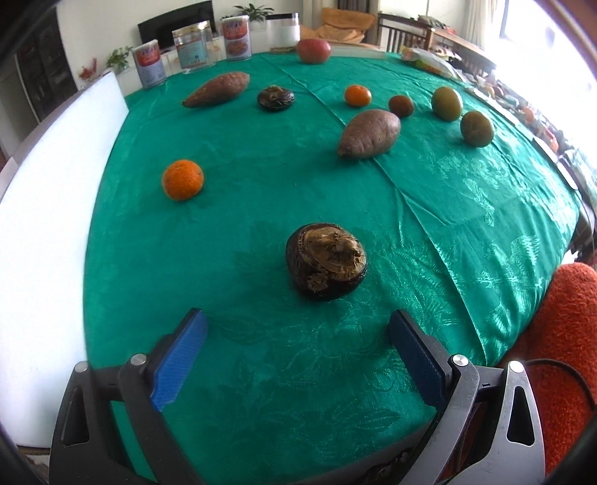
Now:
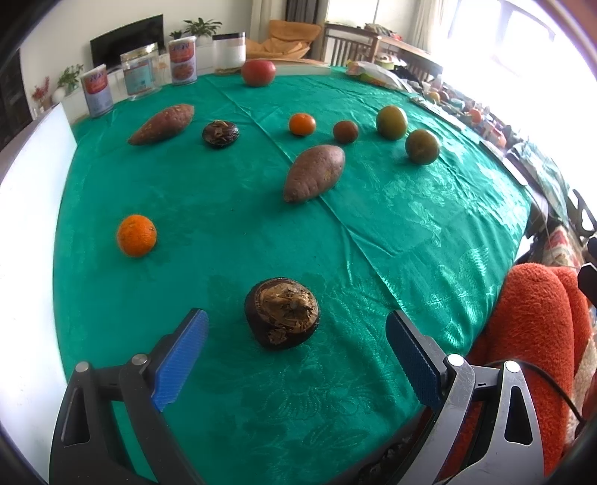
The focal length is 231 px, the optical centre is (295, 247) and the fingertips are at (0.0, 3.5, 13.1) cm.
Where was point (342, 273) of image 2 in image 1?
[393, 233]
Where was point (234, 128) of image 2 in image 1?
[290, 94]
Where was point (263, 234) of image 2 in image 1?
[314, 186]
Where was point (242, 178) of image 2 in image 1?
[297, 137]
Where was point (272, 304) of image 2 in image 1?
[317, 245]
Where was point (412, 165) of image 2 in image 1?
[466, 146]
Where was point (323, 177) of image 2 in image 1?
[378, 137]
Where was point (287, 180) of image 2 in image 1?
[341, 137]
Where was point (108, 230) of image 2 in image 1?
[156, 178]
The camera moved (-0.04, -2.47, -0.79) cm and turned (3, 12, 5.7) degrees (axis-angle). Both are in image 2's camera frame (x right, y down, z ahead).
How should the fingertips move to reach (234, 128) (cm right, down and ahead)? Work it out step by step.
In image 1: (290, 94)
Lens distortion: too large to triangulate
Estimated depth ~ 23.0 cm
Right of the camera ~ -6.9 cm
Down from the camera ~ -13.4 cm
From the fingertips = (right, down, depth) - fingertips = (-6.9, -13.4, 23.0) - (0.0, 3.5, 13.1) = (-6.9, -16.9, 9.9) cm
Would the fingertips close on that exact spot? no
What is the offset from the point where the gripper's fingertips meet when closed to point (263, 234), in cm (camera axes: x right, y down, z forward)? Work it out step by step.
In image 1: (314, 186)
Lens distortion: small
With the camera's turn undone = (314, 186) rotated by (-3, -12, -5.7) degrees = (260, 199)
Parallax in y = 199 - 234 = -35 px
Pixels from centre = 199 - 247 = -48 px
Depth = (focal length * move down - pixels from centre * move ahead) / parallax = (231 * (-2.47) - (-48) * (-0.79)) / (-35) = (-570.57 - 37.92) / (-35) = -608.49 / (-35) = 17.4 cm
Right of the camera = (x - centre x) * depth / focal length = (263 - 295) * 17.4 / 231 = -2.4 cm
Down from the camera = (y - centre y) * depth / focal length = (234 - 247) * 17.4 / 231 = -1.0 cm
From the fingertips = (right, down, depth) - fingertips = (-2.4, -1.0, 17.4) - (0.0, 3.5, 13.1) = (-2.4, -4.5, 4.3) cm
Would the fingertips close on that exact spot? no
